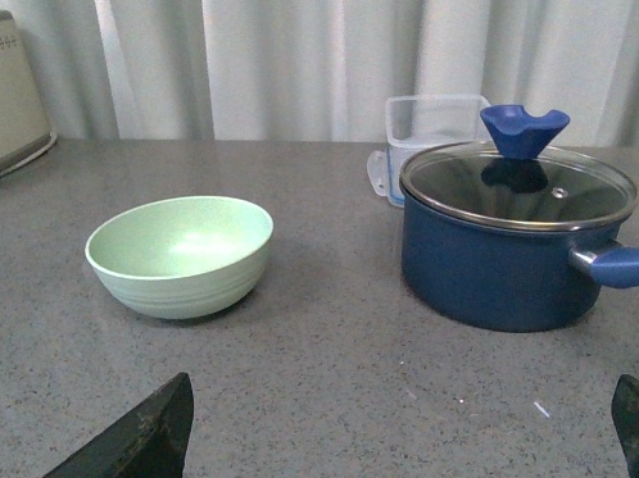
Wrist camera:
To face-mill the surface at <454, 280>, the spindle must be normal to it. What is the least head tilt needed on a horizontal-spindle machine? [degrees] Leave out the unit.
4
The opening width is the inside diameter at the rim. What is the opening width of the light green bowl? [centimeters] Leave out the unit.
12.3
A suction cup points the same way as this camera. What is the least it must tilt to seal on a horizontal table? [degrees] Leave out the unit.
63
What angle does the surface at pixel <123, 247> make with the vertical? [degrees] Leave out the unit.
22
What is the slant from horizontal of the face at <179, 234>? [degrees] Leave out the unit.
64
